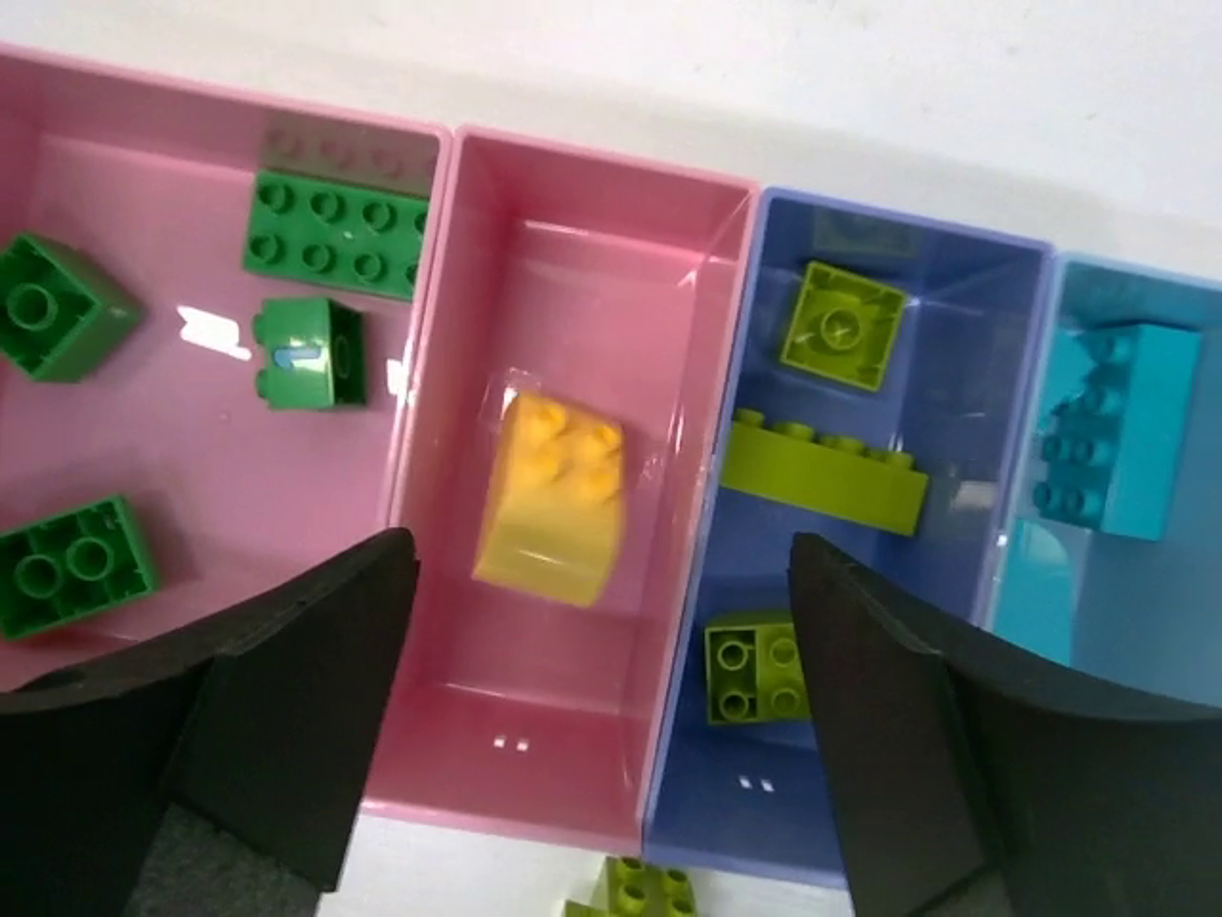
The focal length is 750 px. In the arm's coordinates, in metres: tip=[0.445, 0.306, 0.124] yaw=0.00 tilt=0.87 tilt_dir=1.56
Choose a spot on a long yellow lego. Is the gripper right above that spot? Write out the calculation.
Long yellow lego: at (554, 511)
Spot straight below the gripper: (604, 525)
Gap right in the image ~ -0.013 m
Gap up in the image ~ 0.004 m
Image right, in the arm's axes = (cos(yaw), sin(yaw)) = (cos(0.00), sin(0.00)) = (1.000, 0.000)
Image up, in the arm's axes = (-sin(yaw), cos(yaw)) = (0.000, 1.000)
Move = gap right * image right + gap up * image up = -0.013 * (1.000, 0.000) + 0.004 * (0.000, 1.000) = (-0.013, 0.004) m
Goal = tip + move = (0.445, 0.306) + (-0.013, 0.004) = (0.432, 0.310) m
Length of the move = sqrt((-0.013)**2 + 0.004**2) = 0.014 m
Lined up (within 0.02 m)? 0.014 < 0.02, so yes
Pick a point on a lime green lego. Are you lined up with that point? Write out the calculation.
Lime green lego: at (842, 333)
Spot straight below the gripper: (604, 525)
Gap right in the image ~ 0.073 m
Gap up in the image ~ 0.056 m
Image right, in the arm's axes = (cos(yaw), sin(yaw)) = (cos(0.00), sin(0.00)) = (1.000, 0.000)
Image up, in the arm's axes = (-sin(yaw), cos(yaw)) = (0.000, 1.000)
Move = gap right * image right + gap up * image up = 0.073 * (1.000, 0.000) + 0.056 * (0.000, 1.000) = (0.073, 0.056) m
Goal = tip + move = (0.445, 0.306) + (0.073, 0.056) = (0.518, 0.362) m
Length of the move = sqrt(0.073**2 + 0.056**2) = 0.092 m
Lined up (within 0.02 m)? 0.092 >= 0.02, so no
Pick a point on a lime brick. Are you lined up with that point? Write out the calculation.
Lime brick: at (842, 478)
Spot straight below the gripper: (604, 525)
Gap right in the image ~ 0.069 m
Gap up in the image ~ 0.012 m
Image right, in the arm's axes = (cos(yaw), sin(yaw)) = (cos(0.00), sin(0.00)) = (1.000, 0.000)
Image up, in the arm's axes = (-sin(yaw), cos(yaw)) = (0.000, 1.000)
Move = gap right * image right + gap up * image up = 0.069 * (1.000, 0.000) + 0.012 * (0.000, 1.000) = (0.069, 0.012) m
Goal = tip + move = (0.445, 0.306) + (0.069, 0.012) = (0.514, 0.318) m
Length of the move = sqrt(0.069**2 + 0.012**2) = 0.070 m
Lined up (within 0.02 m)? 0.070 >= 0.02, so no
